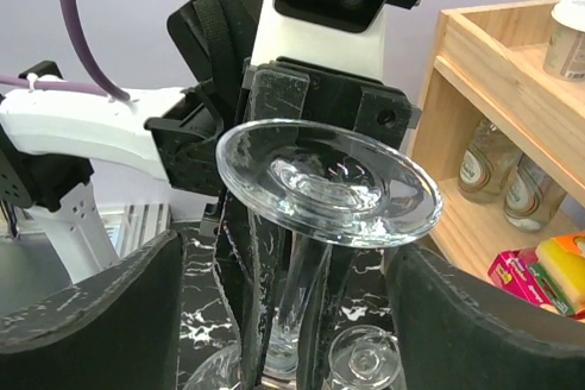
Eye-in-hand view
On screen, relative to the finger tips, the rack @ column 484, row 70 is higher.
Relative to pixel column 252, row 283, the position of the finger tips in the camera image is higher.
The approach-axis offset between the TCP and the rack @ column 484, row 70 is 32.1 cm.
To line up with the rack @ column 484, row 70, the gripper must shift right.
